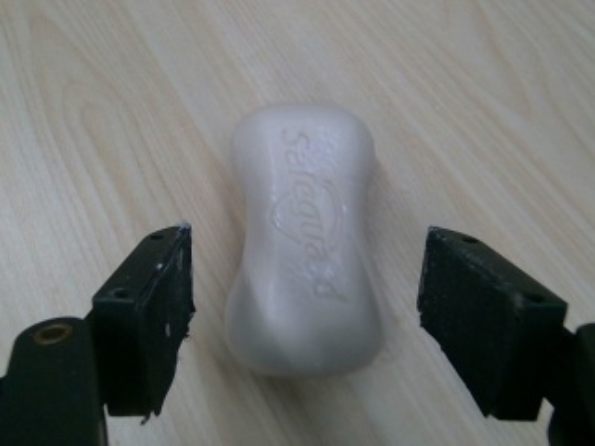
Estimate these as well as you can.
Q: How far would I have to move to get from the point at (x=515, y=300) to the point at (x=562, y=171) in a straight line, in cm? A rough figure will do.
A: About 14 cm
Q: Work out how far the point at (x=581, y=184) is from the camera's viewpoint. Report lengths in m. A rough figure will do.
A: About 0.18 m
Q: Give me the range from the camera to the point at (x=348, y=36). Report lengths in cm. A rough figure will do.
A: About 19 cm
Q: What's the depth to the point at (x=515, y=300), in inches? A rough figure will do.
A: About 3 in
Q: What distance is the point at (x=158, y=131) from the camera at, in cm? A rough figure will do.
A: About 16 cm
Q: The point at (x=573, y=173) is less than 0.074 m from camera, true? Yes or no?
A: No
